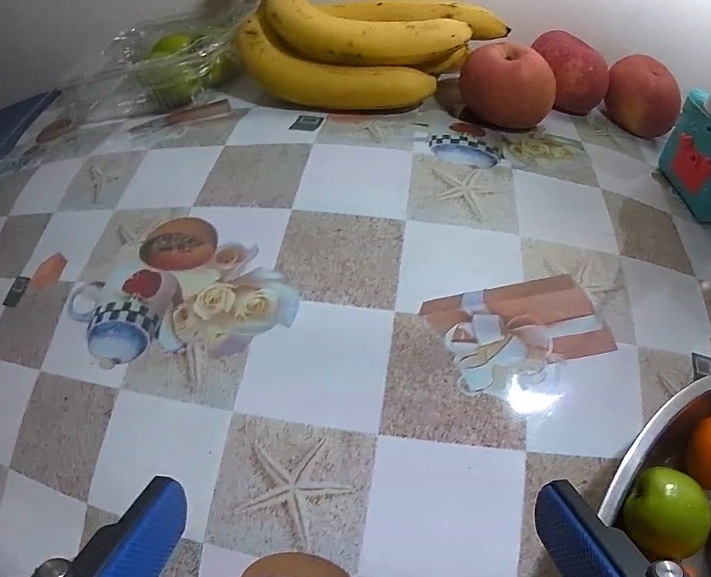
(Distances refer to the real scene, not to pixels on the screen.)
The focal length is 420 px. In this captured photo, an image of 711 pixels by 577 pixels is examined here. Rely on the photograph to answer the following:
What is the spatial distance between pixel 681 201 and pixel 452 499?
11.63 inches

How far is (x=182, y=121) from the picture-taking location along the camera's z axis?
0.317 meters

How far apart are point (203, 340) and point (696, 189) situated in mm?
357

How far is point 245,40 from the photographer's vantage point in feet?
0.986

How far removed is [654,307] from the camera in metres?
0.203

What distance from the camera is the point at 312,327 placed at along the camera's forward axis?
0.203 metres

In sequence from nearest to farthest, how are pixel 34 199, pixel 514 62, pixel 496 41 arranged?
1. pixel 514 62
2. pixel 34 199
3. pixel 496 41

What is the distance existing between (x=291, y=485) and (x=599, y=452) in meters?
0.143

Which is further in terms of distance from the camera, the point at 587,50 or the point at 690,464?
the point at 587,50

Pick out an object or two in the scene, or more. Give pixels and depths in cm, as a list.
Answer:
- bowl [652,430]: 13.5 cm

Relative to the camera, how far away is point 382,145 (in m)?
0.279

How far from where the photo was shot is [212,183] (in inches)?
10.47

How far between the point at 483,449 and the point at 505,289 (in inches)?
3.38

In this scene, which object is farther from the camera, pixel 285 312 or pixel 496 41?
pixel 496 41

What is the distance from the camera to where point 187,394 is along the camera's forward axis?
0.186 metres

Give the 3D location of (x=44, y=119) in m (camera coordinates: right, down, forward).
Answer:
(-0.372, -0.225, 0.380)

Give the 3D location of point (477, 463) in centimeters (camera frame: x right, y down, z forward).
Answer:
(5.3, 7.4, 16.3)

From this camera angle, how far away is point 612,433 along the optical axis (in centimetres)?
16.6
